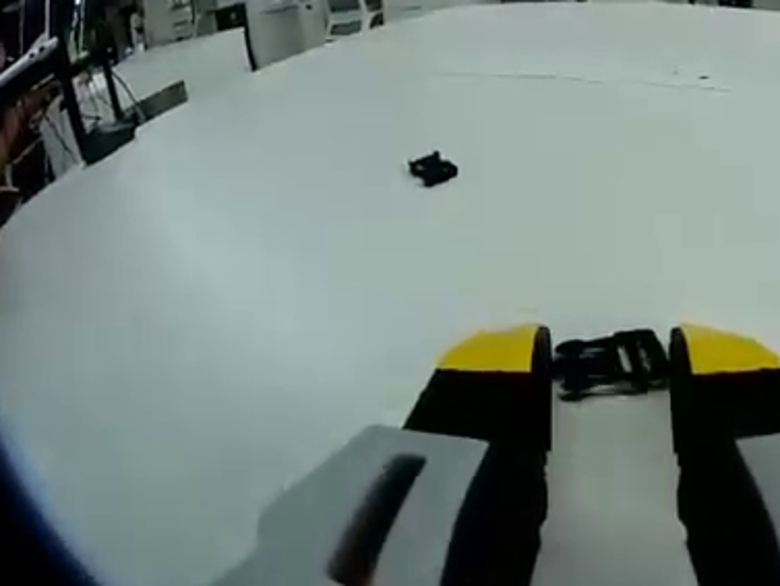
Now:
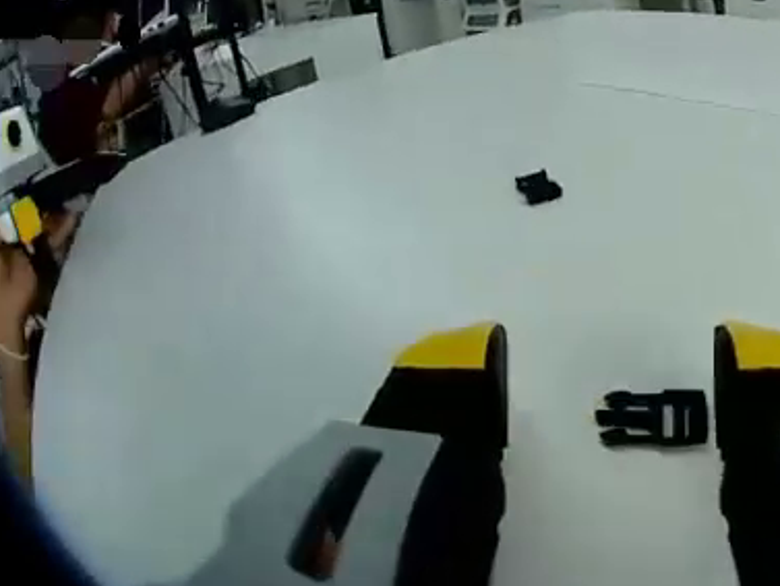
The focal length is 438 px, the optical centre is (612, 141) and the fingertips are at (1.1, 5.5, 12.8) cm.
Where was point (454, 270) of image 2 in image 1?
[359, 261]
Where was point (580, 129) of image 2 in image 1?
[467, 114]
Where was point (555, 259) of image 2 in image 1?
[460, 236]
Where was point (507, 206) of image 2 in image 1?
[403, 190]
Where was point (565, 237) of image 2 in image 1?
[462, 216]
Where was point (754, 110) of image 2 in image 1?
[634, 82]
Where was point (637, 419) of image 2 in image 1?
[593, 364]
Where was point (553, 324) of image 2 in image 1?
[471, 298]
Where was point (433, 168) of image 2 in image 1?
[322, 164]
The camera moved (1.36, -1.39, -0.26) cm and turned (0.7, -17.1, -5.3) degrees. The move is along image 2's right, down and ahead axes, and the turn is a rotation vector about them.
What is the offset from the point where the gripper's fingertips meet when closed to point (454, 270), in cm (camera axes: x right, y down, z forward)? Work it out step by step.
In image 1: (359, 261)
Lens distortion: too large to triangulate
Depth ~ 18.7 cm
Right of the camera ~ -7.3 cm
Down from the camera ~ 6.0 cm
Offset = (right, down, depth) - fingertips = (-7.3, 6.0, 18.7) - (1.1, 5.5, 12.8) = (-8.4, 0.5, 5.9) cm
Between the fingers? no
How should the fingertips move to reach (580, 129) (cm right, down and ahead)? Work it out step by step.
In image 1: (467, 114)
Lens distortion: too large to triangulate
Depth ~ 33.6 cm
Right of the camera = (x - centre x) * depth / focal length = (580 - 612) * 33.6 / 438 = -2.5 cm
Down from the camera = (y - centre y) * depth / focal length = (129 - 141) * 33.6 / 438 = -0.9 cm
Offset = (right, down, depth) - fingertips = (-2.5, -0.9, 33.6) - (1.1, 5.5, 12.8) = (-3.6, -6.4, 20.8) cm
Between the fingers? no
